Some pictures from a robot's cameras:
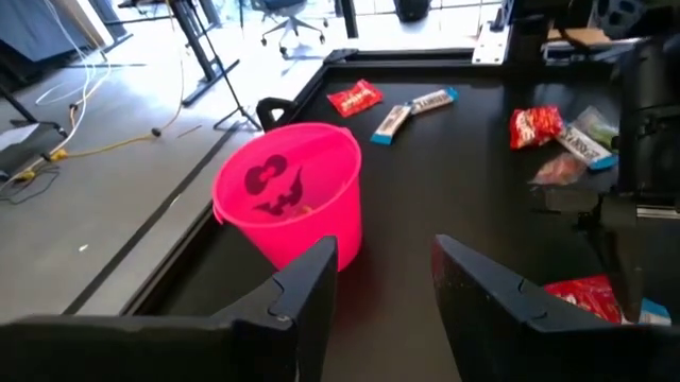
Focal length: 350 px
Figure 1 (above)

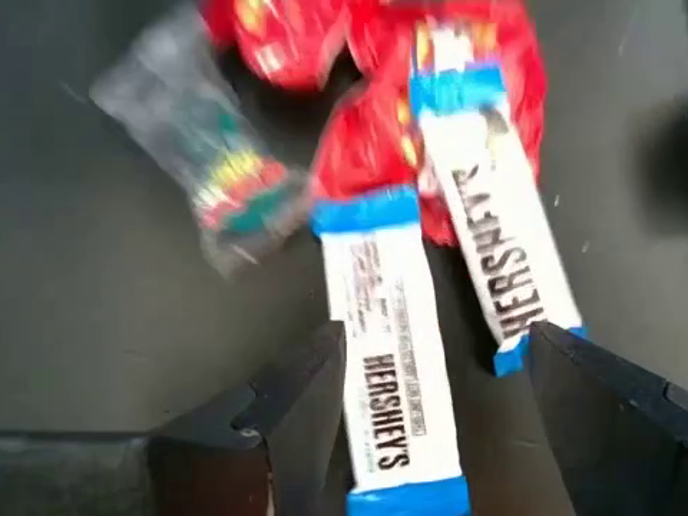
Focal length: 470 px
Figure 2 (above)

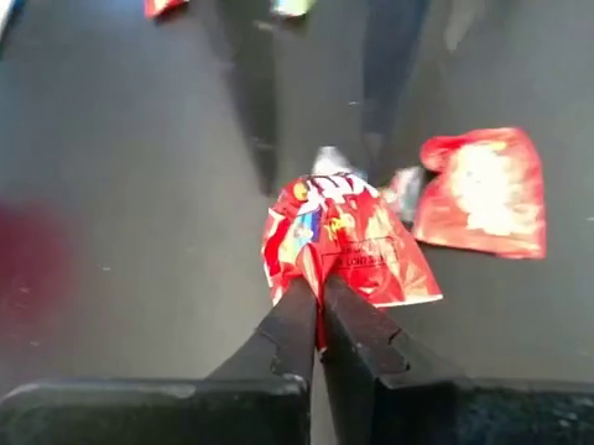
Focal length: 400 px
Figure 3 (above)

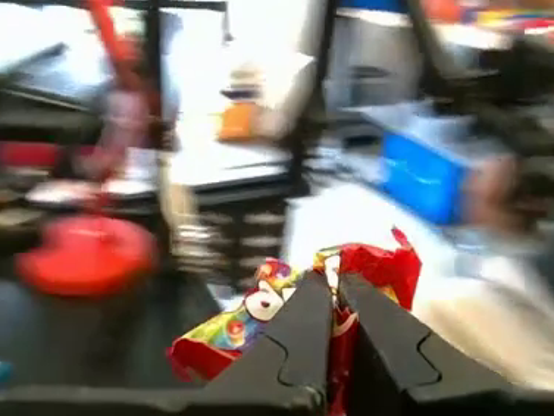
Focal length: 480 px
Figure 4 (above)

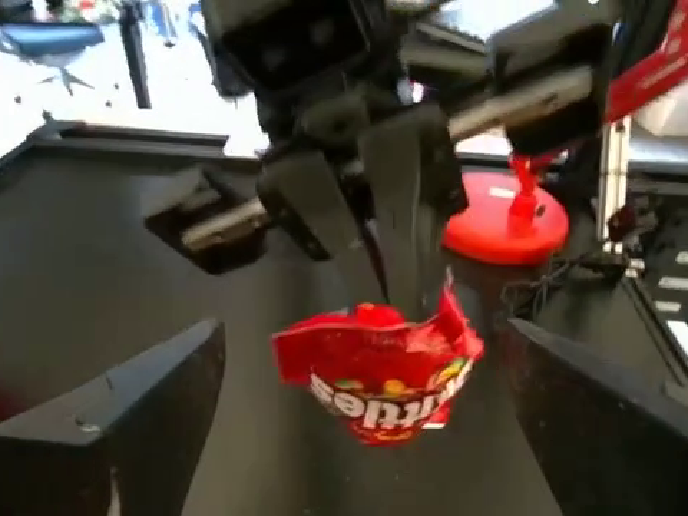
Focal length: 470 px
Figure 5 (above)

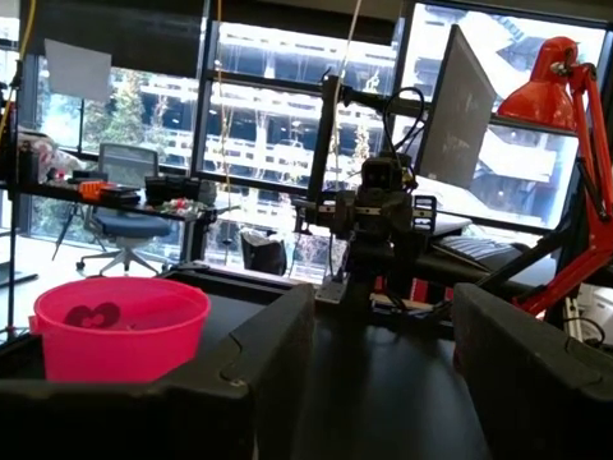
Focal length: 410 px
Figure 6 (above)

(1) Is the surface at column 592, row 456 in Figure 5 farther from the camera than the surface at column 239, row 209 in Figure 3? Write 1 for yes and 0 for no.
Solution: 0
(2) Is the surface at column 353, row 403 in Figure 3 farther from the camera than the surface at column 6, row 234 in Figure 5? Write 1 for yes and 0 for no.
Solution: 0
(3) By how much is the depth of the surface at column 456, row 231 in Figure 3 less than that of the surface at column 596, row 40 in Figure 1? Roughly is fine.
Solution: 32 cm
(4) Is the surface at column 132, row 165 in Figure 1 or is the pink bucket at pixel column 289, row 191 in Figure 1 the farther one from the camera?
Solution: The surface at column 132, row 165 in Figure 1
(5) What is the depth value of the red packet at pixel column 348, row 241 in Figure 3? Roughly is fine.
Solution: 12 cm
